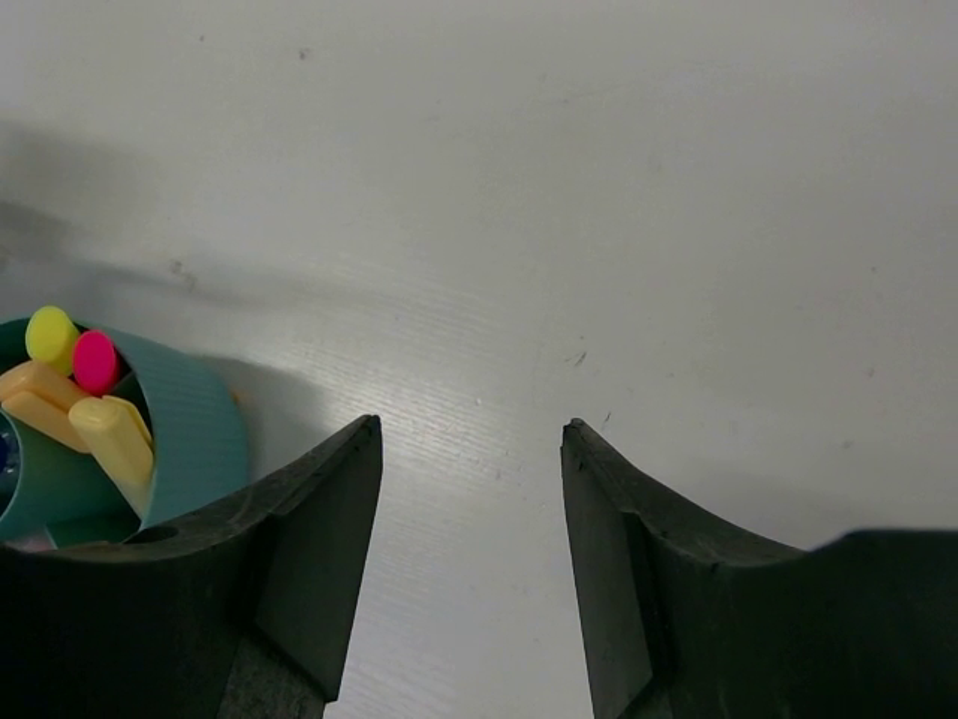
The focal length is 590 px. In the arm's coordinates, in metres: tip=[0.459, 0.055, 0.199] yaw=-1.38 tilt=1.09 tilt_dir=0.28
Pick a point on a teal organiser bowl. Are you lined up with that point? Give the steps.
Teal organiser bowl: pixel (201, 445)
Where the gripper would land, going straight down: (539, 458)
Offset right in the image ≈ -0.161 m
Offset up in the image ≈ 0.004 m
Image right, in the arm's axes = (cos(yaw), sin(yaw)) = (cos(-1.38), sin(-1.38)) = (0.190, -0.982)
Image up, in the arm's axes = (-sin(yaw), cos(yaw)) = (0.982, 0.190)
Move = offset right * image right + offset up * image up = -0.161 * (0.190, -0.982) + 0.004 * (0.982, 0.190) = (-0.027, 0.159) m
New position = tip + move = (0.459, 0.055) + (-0.027, 0.159) = (0.432, 0.214) m
Distance to move = sqrt((-0.027)^2 + 0.159^2) = 0.161 m
Lined up (within 0.02 m)? 0.161 >= 0.02, so no
